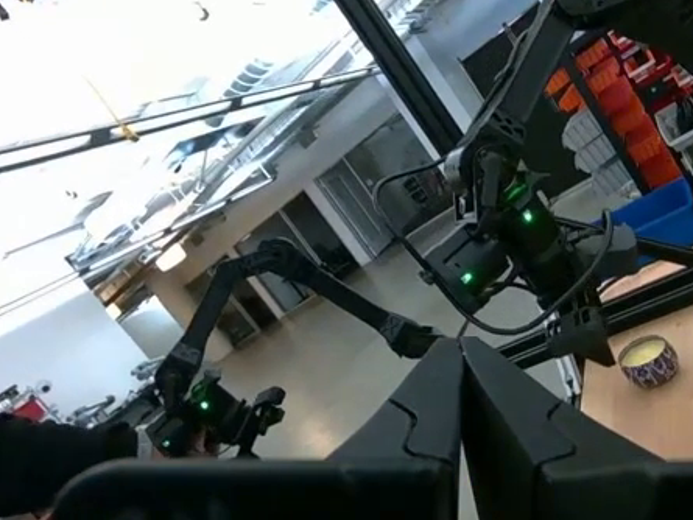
Distance from camera: which is greater, pixel (642, 478) or pixel (439, 10)?

Pixel (439, 10)

How far away does pixel (678, 201) sit from the point where this was shot?

88.0in

Identify whichever of pixel (500, 498) and pixel (684, 456) lies farther from the camera.

Pixel (684, 456)

How far is it from pixel (684, 456) over to pixel (455, 235)?

12.1in

